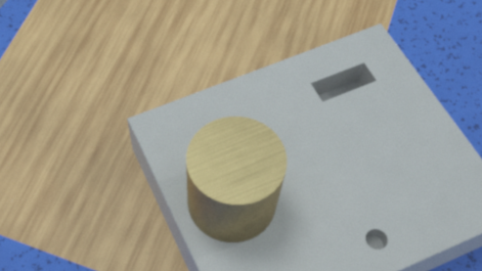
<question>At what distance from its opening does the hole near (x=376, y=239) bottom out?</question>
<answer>0.01 m</answer>
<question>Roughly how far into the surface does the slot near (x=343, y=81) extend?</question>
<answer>0.02 m</answer>
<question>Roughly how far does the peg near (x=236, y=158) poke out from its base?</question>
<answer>0.05 m</answer>
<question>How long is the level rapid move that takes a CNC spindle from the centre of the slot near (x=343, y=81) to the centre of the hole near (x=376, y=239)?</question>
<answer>0.11 m</answer>
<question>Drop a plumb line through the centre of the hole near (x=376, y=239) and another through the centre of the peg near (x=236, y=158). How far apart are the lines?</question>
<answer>0.08 m</answer>
